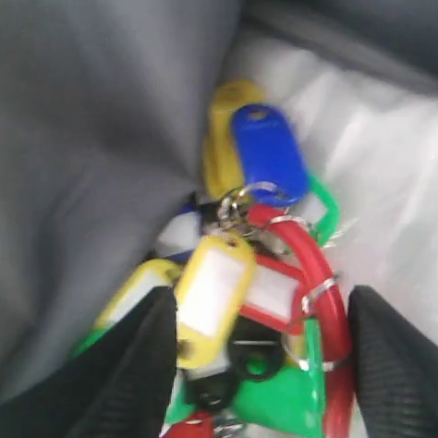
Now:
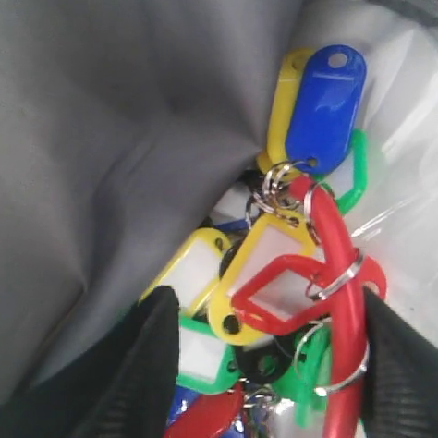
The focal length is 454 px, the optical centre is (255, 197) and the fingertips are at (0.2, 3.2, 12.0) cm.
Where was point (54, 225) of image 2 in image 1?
[0, 265]
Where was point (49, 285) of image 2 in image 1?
out of view
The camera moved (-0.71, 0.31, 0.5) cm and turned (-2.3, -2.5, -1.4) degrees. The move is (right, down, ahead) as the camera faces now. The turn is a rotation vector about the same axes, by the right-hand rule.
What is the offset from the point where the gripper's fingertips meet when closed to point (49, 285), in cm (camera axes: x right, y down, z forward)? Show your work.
Same point in image 1: out of view, so can't triangulate
Depth ≈ 18.6 cm
Right of the camera = (x − centre x) × depth ÷ focal length = (49 − 255) × 18.6 ÷ 454 = -8.4 cm
Down from the camera = (y − centre y) × depth ÷ focal length = (285 − 197) × 18.6 ÷ 454 = 3.6 cm
From the fingertips = (right, down, depth) − fingertips = (-8.4, 3.6, 18.6) − (0.2, 3.2, 12.0) = (-8.6, 0.4, 6.6) cm
Is that point where the fingertips would close? no
